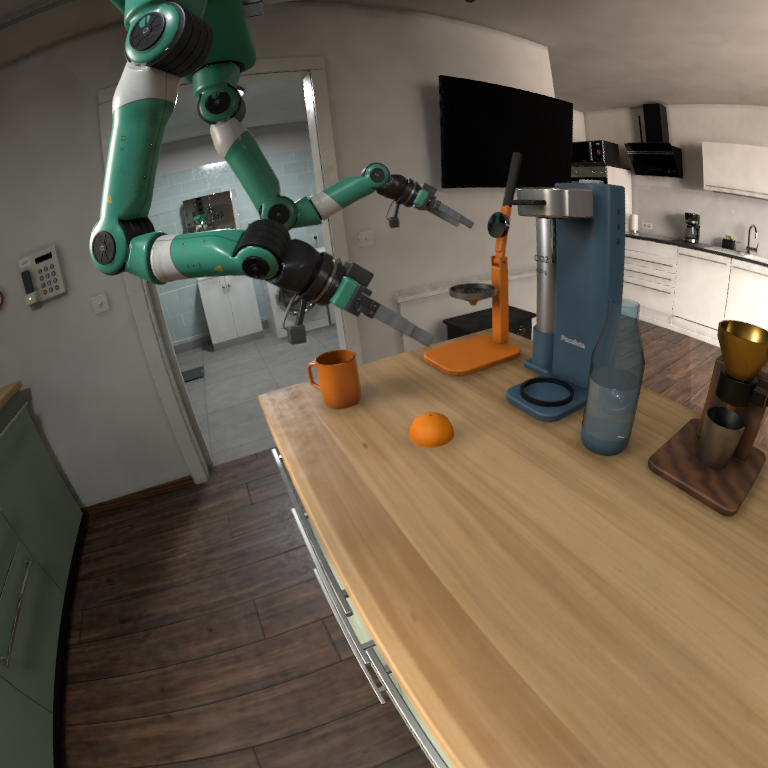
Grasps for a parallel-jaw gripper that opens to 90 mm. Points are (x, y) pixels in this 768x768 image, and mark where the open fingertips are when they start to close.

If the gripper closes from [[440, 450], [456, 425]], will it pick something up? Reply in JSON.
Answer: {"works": false, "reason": "slips"}

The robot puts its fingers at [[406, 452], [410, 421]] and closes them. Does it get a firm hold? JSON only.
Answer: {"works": false, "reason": "slips"}

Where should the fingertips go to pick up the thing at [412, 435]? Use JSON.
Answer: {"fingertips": [[404, 431], [457, 435]]}

